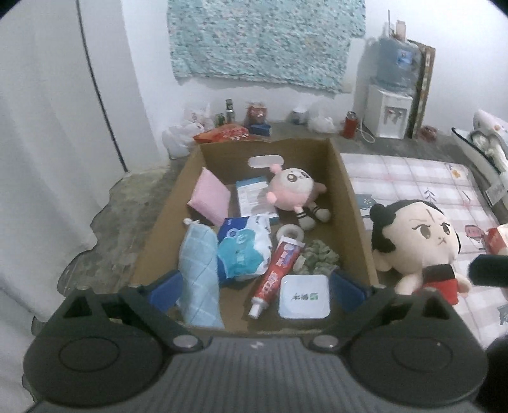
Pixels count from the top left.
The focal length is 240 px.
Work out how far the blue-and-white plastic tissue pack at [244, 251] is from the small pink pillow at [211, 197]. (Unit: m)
About 0.145 metres.
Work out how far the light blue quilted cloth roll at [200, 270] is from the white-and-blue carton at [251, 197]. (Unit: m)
About 0.202 metres.
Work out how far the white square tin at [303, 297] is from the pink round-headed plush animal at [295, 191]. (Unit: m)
About 0.199 metres.
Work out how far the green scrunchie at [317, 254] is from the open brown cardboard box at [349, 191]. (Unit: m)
About 0.109 metres.
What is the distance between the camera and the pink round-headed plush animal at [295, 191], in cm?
About 41.2 centimetres.
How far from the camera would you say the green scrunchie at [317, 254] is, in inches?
About 14.1 inches.
